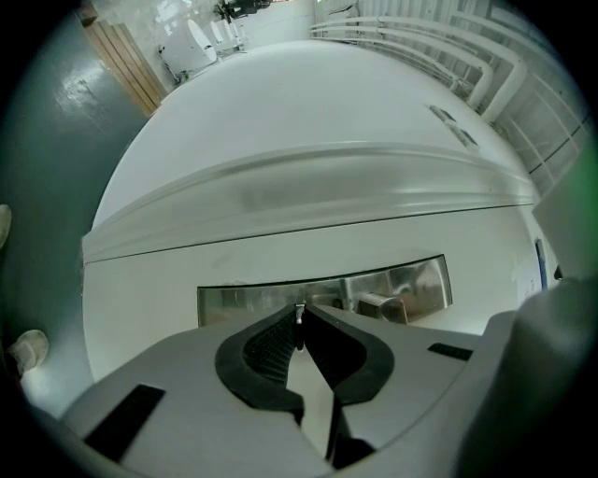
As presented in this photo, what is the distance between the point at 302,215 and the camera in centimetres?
16.7

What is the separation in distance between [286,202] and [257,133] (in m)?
0.161

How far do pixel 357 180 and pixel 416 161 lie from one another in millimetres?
109

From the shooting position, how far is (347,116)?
0.222m

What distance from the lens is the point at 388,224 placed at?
0.519ft

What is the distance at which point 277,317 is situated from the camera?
0.079 metres

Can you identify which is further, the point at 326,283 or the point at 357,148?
the point at 357,148

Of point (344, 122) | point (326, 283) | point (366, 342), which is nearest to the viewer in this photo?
point (366, 342)

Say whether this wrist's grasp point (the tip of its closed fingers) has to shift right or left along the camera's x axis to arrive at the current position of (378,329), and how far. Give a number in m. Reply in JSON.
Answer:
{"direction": "right", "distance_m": 0.033}

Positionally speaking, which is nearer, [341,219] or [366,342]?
[366,342]

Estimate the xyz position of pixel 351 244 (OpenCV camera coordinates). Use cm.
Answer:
(6.1, 0.8, 15.5)

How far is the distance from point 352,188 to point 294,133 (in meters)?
0.137

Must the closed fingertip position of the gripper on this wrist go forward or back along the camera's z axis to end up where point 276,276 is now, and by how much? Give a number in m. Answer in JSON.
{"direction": "forward", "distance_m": 0.040}

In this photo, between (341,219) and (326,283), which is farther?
(341,219)

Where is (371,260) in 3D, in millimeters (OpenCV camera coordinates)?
(82, 26, 146)

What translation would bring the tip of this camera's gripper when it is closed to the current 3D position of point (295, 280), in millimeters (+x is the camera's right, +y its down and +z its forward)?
(-11, -7, 37)

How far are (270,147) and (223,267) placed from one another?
7.29 inches

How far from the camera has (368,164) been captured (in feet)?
0.534

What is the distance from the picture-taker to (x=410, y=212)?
0.160 meters

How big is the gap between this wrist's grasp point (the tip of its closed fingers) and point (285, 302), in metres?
0.038

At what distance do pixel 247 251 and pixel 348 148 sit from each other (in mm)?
187

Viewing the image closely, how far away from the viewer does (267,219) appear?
0.553 ft

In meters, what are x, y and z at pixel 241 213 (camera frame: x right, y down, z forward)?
(-0.072, -0.030, 0.171)

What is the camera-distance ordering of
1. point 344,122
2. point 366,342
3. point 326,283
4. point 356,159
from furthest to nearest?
point 344,122 → point 356,159 → point 326,283 → point 366,342

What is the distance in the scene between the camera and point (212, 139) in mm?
229

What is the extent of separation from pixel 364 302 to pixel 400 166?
7.28 inches

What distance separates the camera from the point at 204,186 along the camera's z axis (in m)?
0.175
